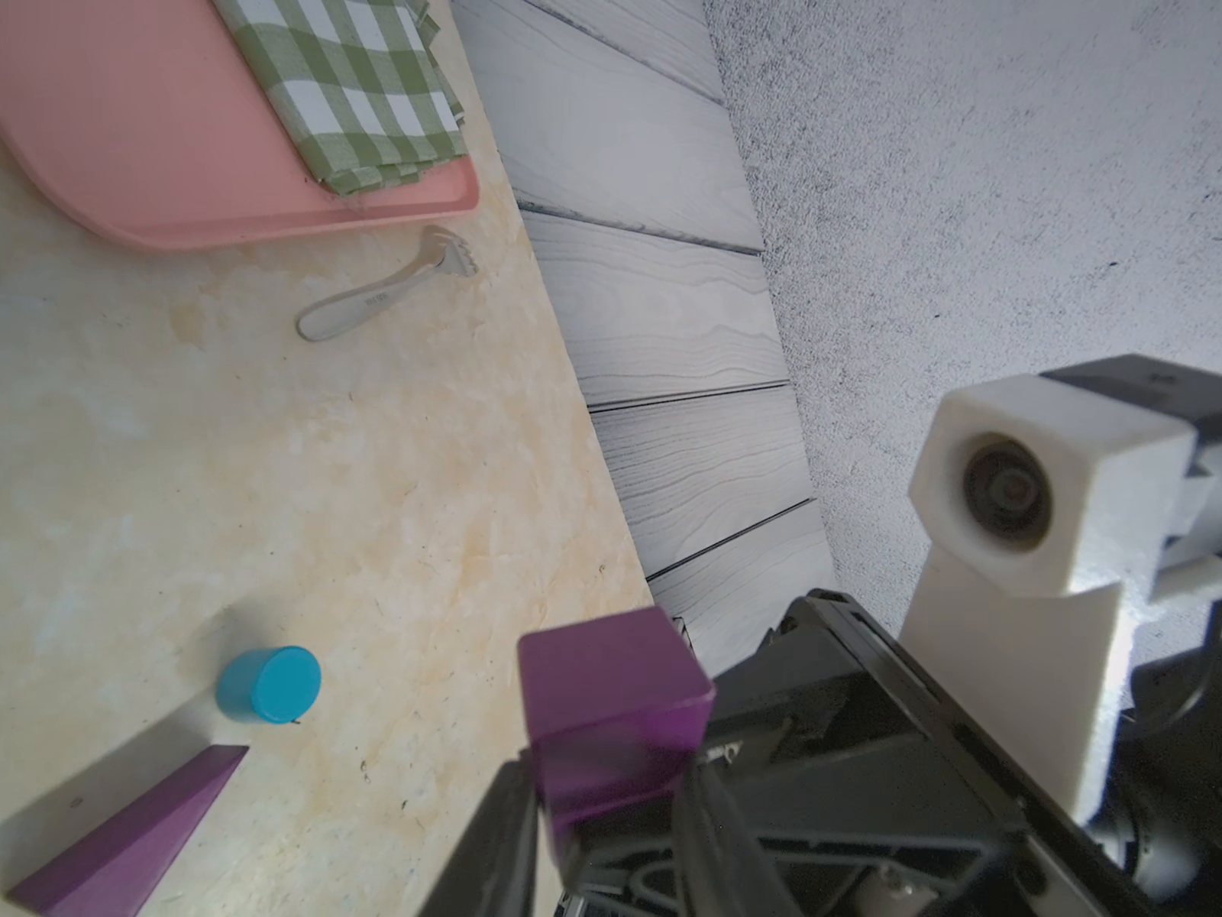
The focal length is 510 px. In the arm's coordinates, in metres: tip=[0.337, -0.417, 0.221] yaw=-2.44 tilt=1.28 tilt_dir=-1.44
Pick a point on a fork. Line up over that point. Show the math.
Fork: pixel (387, 293)
Spot straight below the gripper: (592, 777)
Error right in the picture ≈ 0.061 m, after correcting for the viewing angle (in raw pixels, the point is left of the landing spot)
Error up in the picture ≈ 0.263 m
Picture right, in the arm's axes = (cos(yaw), sin(yaw)) = (cos(-2.44), sin(-2.44)) = (-0.764, -0.645)
Picture up, in the arm's axes = (-sin(yaw), cos(yaw)) = (0.645, -0.764)
Move = error right · picture right + error up · picture up = 0.061 · (-0.764, -0.645) + 0.263 · (0.645, -0.764) = (0.123, -0.240) m
New position = tip + move = (0.337, -0.417) + (0.123, -0.240) = (0.460, -0.657) m
Distance to move = √(0.123² + (-0.240)²) = 0.270 m
Lined up to begin with (within 0.02 m)? 0.270 ≥ 0.02, so no
